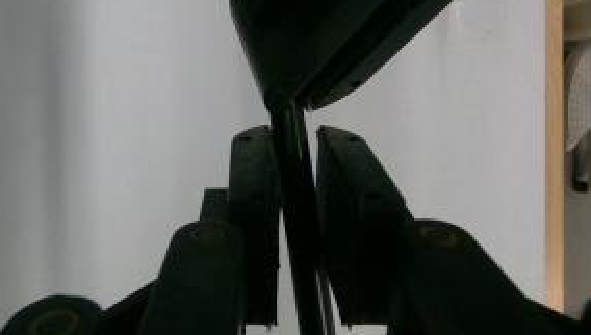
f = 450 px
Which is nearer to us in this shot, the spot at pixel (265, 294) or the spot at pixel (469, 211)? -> The spot at pixel (265, 294)
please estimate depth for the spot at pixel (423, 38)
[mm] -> 313 mm
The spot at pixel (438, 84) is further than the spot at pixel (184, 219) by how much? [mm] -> 122 mm
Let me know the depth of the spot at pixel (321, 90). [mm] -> 85 mm
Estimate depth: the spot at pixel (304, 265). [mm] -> 89 mm
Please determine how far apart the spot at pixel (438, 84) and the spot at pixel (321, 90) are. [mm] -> 263 mm
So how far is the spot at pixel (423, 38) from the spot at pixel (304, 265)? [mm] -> 263 mm
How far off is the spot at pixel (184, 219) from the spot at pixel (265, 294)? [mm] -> 136 mm
